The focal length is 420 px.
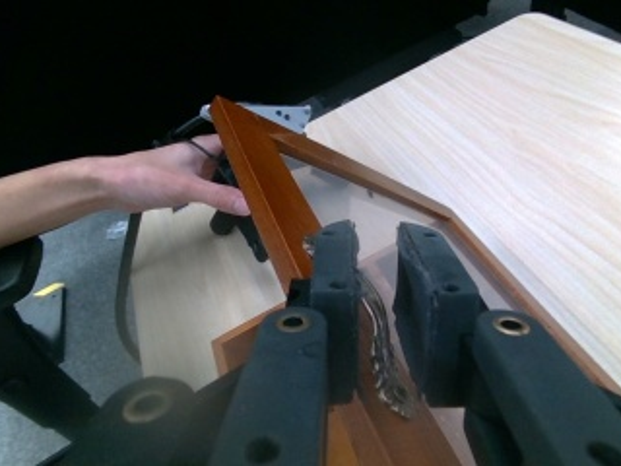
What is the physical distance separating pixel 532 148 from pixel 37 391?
581 millimetres

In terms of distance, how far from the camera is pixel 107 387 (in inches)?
48.11

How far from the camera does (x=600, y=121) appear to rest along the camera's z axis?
389mm

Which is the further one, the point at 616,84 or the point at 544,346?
the point at 616,84

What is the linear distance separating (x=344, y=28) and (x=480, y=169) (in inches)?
26.23

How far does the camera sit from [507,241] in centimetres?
34.1

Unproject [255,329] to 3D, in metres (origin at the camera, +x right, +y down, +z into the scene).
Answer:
(-0.039, 0.068, 0.303)

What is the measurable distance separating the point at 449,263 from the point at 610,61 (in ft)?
1.653

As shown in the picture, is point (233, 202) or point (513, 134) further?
point (513, 134)

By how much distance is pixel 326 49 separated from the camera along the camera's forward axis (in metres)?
0.942

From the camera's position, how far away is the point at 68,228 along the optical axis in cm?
178.9

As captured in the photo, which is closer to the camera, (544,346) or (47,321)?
(544,346)

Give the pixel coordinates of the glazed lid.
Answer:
(262, 185)

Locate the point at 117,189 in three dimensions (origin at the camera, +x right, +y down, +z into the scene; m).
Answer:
(-0.161, -0.037, 0.365)

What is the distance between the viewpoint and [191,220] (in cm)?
49.2

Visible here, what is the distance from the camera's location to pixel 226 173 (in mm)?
362

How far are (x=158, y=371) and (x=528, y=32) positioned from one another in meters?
0.576

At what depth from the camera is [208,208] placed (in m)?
0.496
